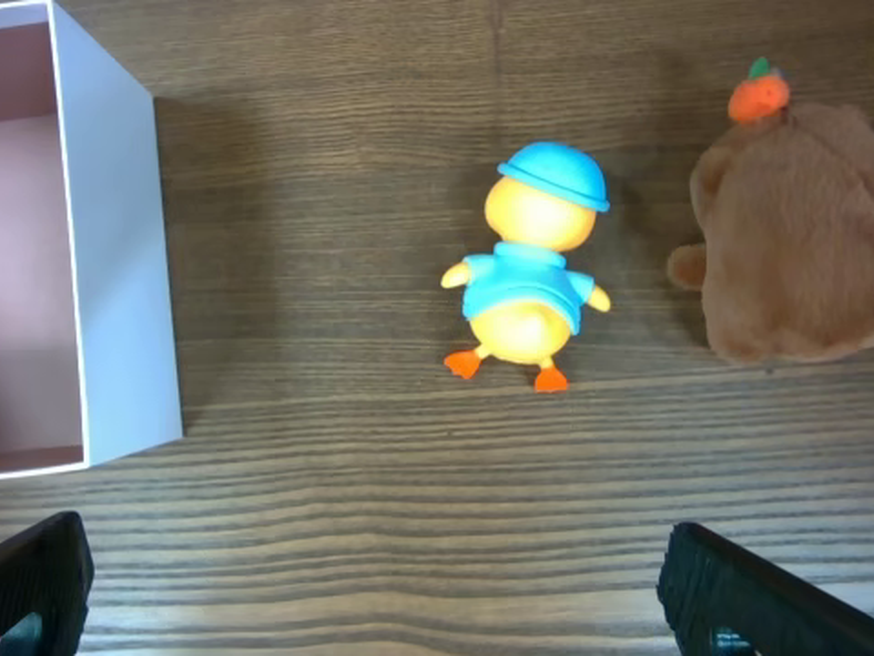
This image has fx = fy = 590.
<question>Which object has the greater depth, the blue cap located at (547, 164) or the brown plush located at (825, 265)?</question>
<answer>blue cap</answer>
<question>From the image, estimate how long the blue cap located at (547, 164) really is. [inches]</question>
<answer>1.7</answer>
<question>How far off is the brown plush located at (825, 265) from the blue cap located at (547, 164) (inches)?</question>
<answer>4.5</answer>
